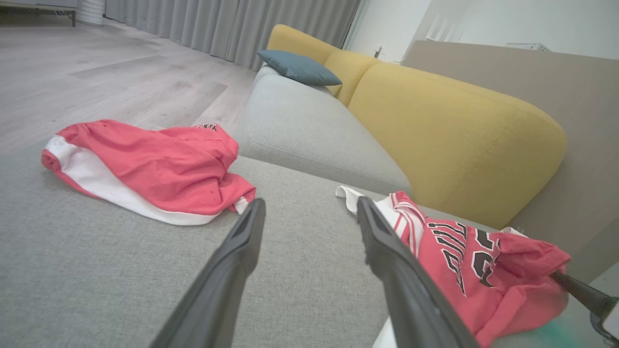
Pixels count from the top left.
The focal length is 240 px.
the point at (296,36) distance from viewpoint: 248 cm.
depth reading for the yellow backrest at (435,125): 78 cm.
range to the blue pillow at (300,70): 153 cm.
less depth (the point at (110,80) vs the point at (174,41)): The point at (110,80).
